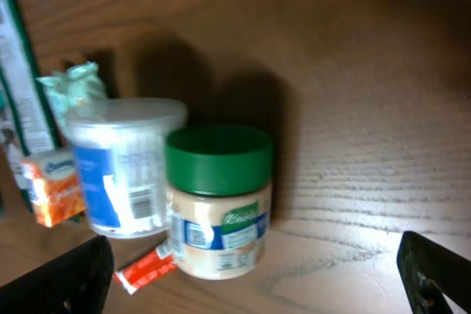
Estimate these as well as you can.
Relative to the jaws, the side-to-side position of the packet at (48,167) is 8.0 inches to the left.
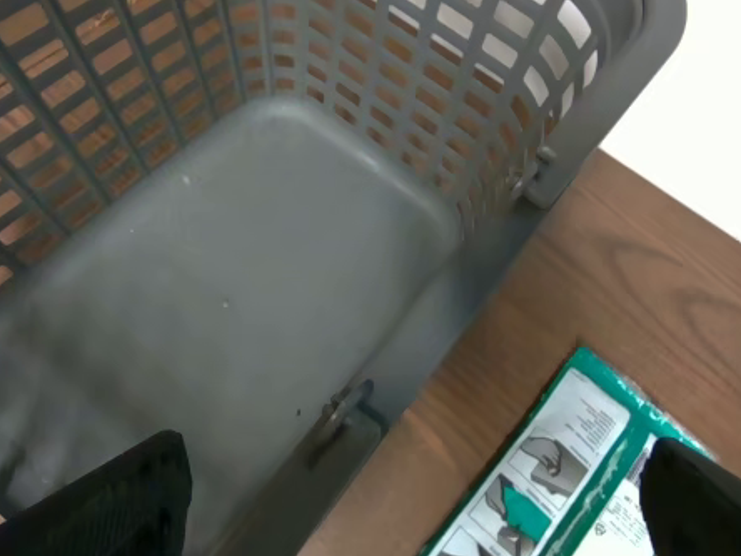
Relative to the jaws, the side-to-side position of the grey basket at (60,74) is 8.3 inches to the left.
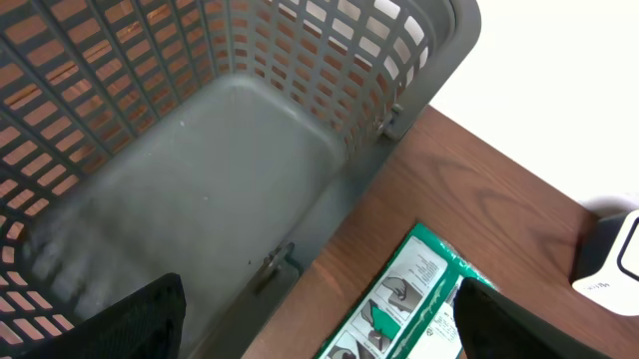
Relative to the jaws, the side-to-side position of the grey basket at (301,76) is 1.1 inches to the left.
